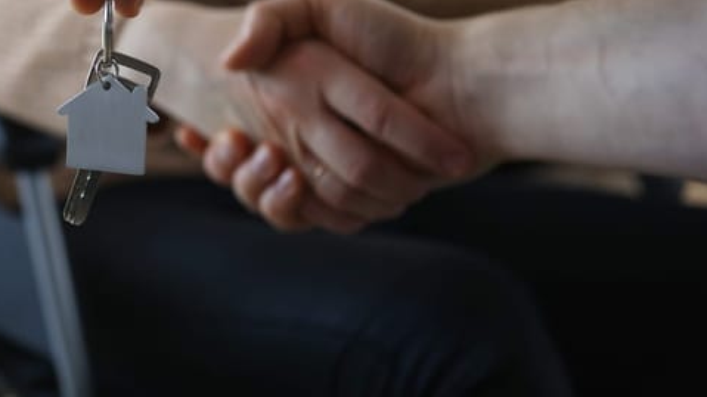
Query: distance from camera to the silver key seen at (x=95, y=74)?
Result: About 0.559 meters.
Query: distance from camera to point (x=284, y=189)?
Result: About 0.820 meters.
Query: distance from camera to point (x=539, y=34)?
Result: About 0.729 meters.
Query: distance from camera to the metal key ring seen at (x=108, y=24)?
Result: About 0.578 meters.
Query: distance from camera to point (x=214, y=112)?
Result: About 0.834 meters.
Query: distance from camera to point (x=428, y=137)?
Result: About 0.761 meters.
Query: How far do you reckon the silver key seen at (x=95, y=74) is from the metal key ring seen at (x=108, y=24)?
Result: About 0.026 meters.
